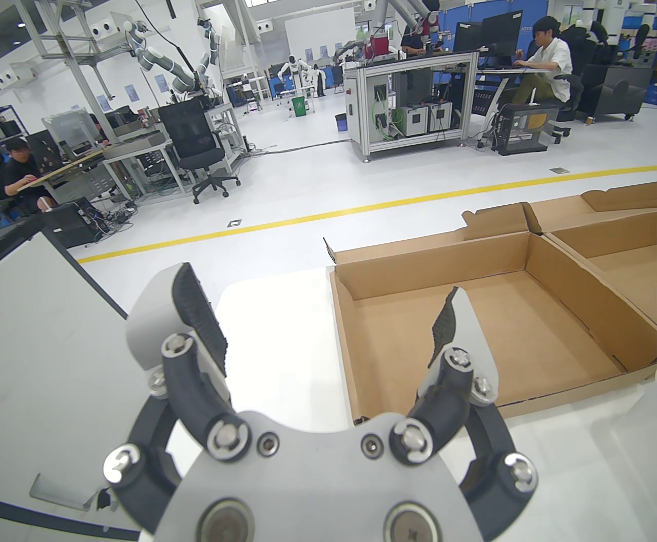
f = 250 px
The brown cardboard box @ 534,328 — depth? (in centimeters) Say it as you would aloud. thirty-one centimetres
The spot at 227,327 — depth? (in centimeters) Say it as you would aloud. forty-two centimetres
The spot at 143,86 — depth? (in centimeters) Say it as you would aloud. three hundred sixty-five centimetres
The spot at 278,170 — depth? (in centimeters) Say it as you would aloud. three hundred thirty centimetres
